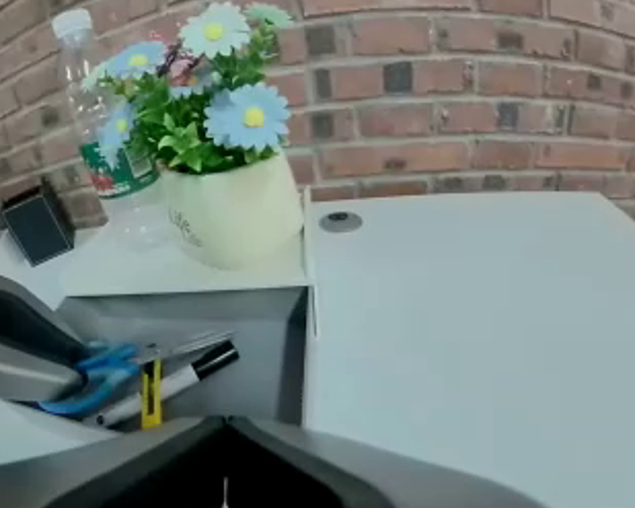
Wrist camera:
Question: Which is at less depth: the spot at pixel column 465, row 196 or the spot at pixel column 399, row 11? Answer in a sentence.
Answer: The spot at pixel column 399, row 11 is the nearer one.

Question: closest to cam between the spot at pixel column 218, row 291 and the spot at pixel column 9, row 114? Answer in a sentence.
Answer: The spot at pixel column 218, row 291 is closer.

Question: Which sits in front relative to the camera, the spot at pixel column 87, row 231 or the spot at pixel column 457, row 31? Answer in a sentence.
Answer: It looks like the spot at pixel column 457, row 31 is nearer.

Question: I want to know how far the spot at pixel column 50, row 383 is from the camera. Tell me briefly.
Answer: About 135 mm.

